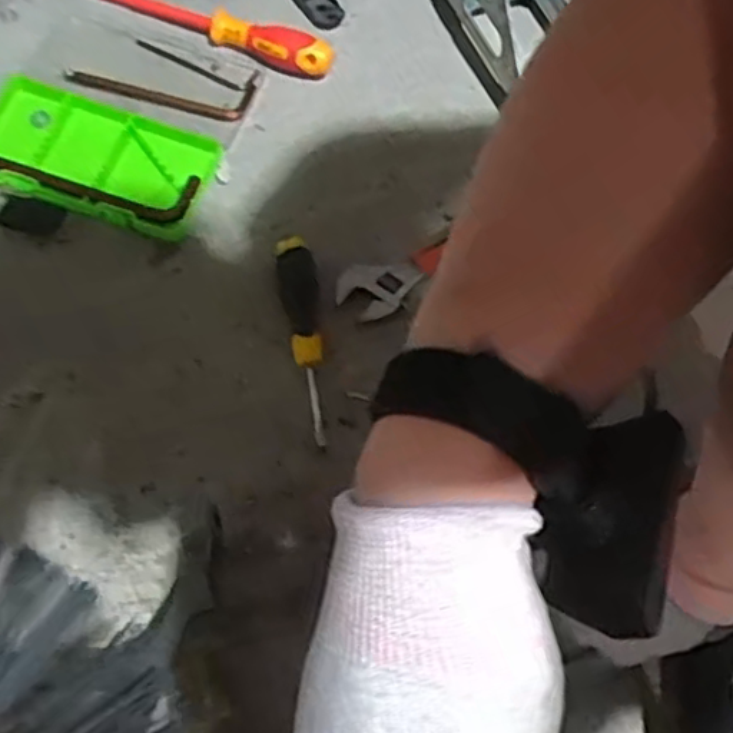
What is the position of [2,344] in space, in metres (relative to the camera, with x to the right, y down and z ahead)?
(-0.263, -0.016, 0.606)

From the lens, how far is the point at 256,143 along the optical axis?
702mm

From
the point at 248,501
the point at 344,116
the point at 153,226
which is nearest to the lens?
the point at 248,501

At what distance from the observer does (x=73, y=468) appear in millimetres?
573

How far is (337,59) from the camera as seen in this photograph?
737 mm

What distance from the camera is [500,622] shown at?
0.22 metres

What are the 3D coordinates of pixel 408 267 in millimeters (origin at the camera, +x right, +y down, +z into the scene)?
(32, -77, 659)

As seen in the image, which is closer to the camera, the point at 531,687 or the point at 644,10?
the point at 531,687

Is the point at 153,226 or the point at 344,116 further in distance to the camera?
the point at 344,116

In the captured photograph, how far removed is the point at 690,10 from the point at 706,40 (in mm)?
11

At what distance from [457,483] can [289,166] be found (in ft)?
1.70

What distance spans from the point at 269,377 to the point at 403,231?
190 mm

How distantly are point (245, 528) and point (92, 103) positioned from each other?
37.1cm

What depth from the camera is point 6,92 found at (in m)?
0.68

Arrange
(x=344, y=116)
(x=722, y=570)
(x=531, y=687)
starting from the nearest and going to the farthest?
1. (x=531, y=687)
2. (x=722, y=570)
3. (x=344, y=116)

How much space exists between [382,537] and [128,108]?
57.2 cm

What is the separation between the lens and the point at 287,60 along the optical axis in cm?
72.9

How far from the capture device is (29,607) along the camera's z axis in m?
0.28

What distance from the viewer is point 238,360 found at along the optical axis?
2.054ft

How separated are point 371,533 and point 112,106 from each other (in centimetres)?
57.1

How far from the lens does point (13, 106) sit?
2.246ft

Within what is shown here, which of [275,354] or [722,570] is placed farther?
[275,354]

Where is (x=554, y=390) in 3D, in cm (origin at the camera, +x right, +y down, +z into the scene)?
(5.5, 0.7, 25.1)
